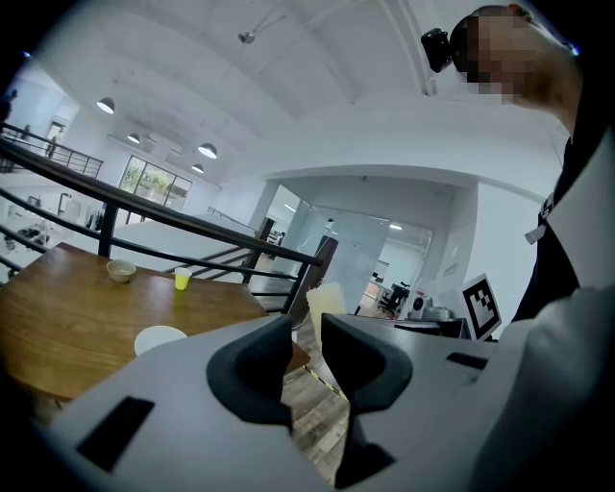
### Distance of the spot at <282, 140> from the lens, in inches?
about 115.8 in

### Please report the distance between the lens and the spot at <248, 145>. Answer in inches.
about 156.4 in

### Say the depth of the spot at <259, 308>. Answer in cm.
about 69.5 cm

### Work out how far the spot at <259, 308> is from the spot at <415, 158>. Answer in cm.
about 191.1 cm

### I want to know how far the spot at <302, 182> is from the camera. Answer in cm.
about 405.6 cm

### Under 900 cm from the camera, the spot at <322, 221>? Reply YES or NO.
YES

